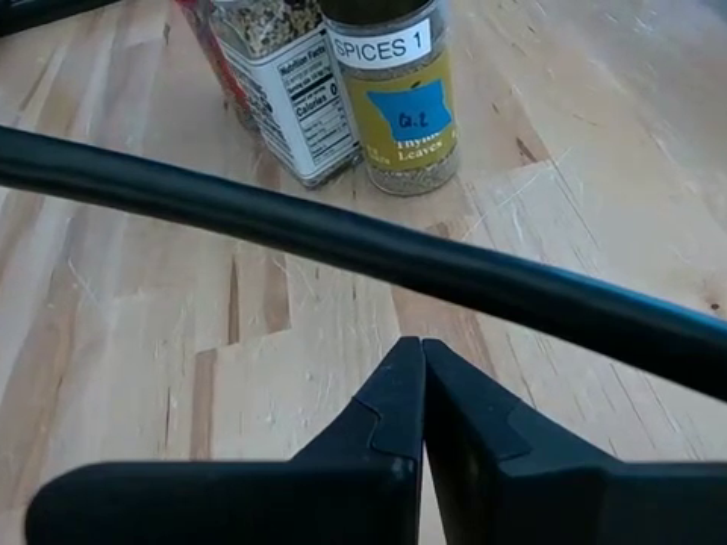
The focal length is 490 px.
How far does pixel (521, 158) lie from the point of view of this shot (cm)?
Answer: 22.8
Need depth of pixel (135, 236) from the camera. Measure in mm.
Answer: 255
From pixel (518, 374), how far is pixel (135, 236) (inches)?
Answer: 7.9
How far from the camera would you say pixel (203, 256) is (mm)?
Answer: 235
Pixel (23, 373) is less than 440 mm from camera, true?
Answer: yes
